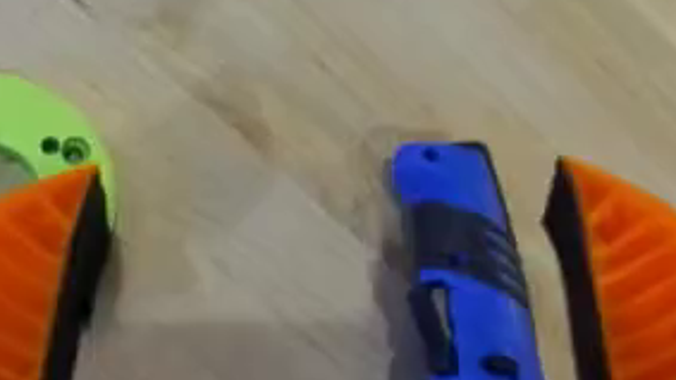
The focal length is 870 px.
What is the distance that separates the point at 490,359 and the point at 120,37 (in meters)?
0.187

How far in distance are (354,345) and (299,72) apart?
0.375 feet

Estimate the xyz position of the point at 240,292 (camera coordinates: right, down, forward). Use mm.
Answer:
(-38, 40, 339)

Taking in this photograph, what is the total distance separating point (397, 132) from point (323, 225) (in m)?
0.054

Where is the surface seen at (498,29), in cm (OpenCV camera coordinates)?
(7.4, -7.5, 40.5)

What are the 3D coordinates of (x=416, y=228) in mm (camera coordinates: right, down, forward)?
(28, 14, 314)

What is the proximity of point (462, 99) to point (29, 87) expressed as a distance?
185mm

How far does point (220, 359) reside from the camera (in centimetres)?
33.2

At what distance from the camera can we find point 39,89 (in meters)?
0.308

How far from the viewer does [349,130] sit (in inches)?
14.52

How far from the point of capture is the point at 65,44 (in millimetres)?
333

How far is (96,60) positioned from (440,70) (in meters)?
0.150

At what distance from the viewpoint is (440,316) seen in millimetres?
282

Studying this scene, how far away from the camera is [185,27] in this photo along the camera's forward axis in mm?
351

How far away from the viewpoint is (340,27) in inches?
14.80

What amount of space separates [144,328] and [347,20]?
0.156 meters

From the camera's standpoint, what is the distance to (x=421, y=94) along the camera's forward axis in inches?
15.13

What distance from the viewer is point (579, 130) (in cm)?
41.0
